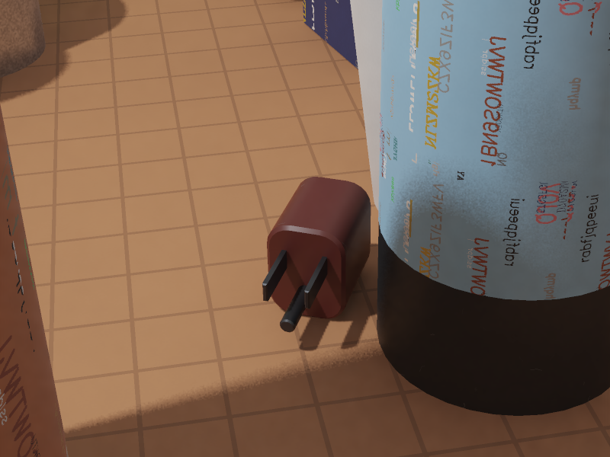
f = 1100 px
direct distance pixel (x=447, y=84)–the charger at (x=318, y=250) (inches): 3.3
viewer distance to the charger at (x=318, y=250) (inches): 12.8
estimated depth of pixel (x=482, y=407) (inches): 12.0
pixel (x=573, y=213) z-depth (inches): 10.5
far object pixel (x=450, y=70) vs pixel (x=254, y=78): pixel (x=254, y=78)
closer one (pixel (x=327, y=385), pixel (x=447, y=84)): pixel (x=447, y=84)
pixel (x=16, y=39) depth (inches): 19.3
